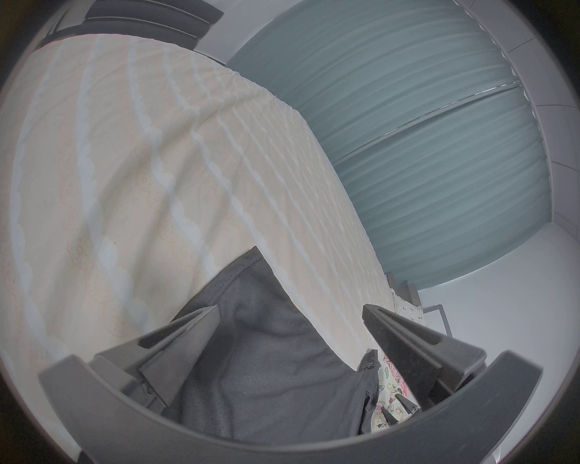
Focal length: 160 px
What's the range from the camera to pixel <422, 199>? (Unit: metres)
1.097 m
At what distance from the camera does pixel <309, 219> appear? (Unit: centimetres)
35.6 cm
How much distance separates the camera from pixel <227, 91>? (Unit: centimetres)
27.5 cm
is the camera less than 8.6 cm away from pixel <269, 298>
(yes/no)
no
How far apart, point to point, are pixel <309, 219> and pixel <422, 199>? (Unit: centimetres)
136.1 cm
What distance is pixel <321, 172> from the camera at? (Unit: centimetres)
65.1 cm
